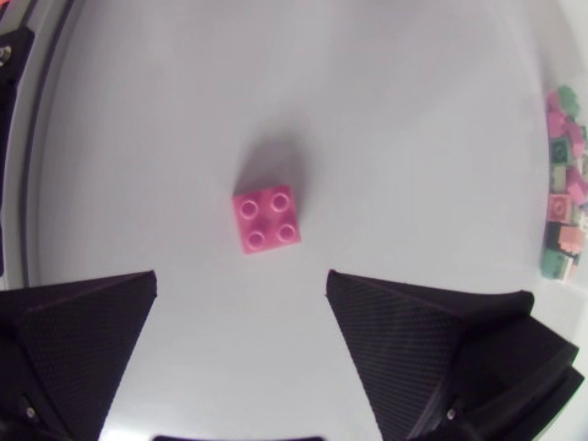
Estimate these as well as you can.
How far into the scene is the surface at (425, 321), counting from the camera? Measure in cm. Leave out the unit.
5.4
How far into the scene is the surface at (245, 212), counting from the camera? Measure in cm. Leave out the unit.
13.9
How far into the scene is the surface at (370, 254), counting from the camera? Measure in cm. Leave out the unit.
17.9
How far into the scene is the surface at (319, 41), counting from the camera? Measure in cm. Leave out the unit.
15.7
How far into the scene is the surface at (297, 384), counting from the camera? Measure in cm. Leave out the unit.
18.1
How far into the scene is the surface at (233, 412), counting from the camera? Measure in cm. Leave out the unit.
17.4
